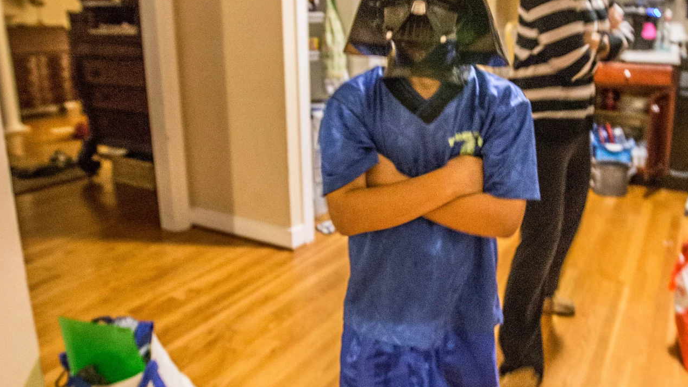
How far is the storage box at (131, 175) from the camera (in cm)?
362.3
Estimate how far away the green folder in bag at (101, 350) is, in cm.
145.4
